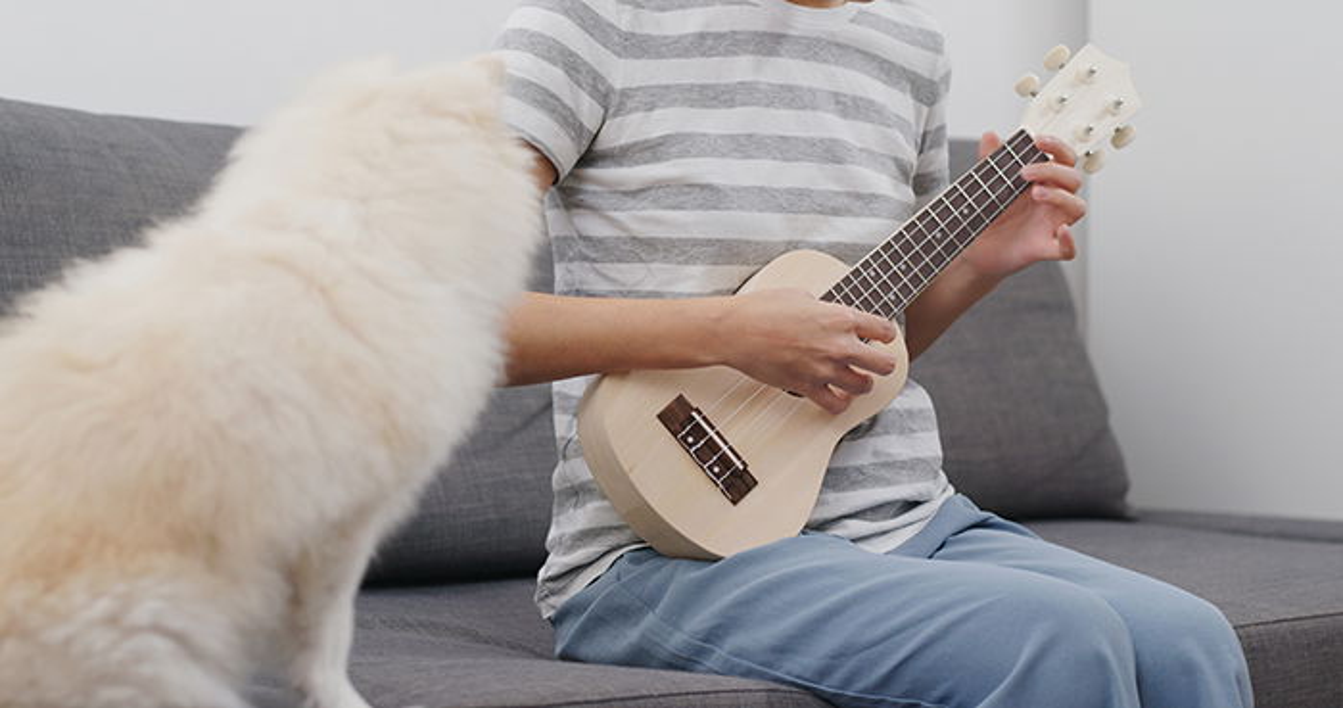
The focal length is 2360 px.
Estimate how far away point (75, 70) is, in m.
2.369
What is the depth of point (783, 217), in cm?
188.4
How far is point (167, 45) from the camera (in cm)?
242.5
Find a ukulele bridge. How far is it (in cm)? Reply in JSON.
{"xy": [708, 448], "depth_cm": 181.0}
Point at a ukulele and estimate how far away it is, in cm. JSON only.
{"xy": [781, 438], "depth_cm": 183.6}
